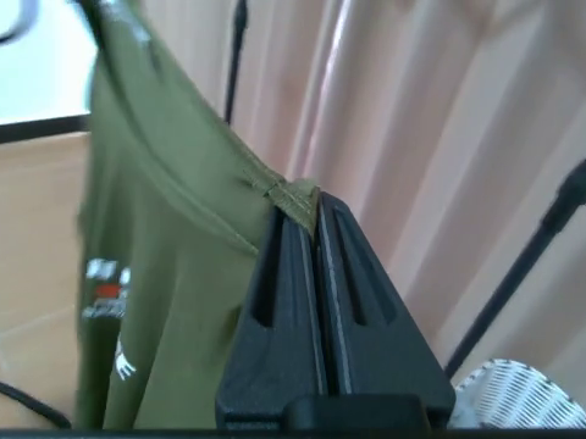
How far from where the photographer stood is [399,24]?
72.2cm

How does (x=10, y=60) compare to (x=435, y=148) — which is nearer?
(x=435, y=148)

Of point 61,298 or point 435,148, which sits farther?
point 61,298

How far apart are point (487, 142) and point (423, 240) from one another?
25.3cm

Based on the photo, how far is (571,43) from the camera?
57.5 centimetres

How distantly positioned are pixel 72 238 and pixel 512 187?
129.4 cm

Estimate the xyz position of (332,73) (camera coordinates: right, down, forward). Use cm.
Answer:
(8.0, -29.7, 80.7)

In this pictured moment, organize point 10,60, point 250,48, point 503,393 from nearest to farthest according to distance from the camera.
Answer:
1. point 503,393
2. point 250,48
3. point 10,60

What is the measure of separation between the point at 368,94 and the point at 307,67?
163 millimetres

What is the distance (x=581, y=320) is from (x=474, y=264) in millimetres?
196

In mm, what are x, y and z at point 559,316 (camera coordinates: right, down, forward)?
(487, 177, 731)

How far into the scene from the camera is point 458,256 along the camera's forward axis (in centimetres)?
81.8

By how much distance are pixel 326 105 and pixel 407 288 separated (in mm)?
459

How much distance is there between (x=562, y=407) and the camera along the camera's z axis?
61.6cm

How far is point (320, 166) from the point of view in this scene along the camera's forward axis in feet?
3.07

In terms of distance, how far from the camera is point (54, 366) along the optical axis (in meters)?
0.95

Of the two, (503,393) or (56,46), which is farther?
(56,46)

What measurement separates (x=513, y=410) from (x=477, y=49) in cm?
62.0

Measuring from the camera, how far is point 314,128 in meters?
0.89

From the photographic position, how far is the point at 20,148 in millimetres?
1645

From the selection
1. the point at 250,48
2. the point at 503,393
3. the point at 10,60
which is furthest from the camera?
the point at 10,60

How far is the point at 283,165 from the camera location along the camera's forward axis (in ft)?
3.45

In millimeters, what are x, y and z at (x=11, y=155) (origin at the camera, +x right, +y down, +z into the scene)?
(-1181, -269, 1596)
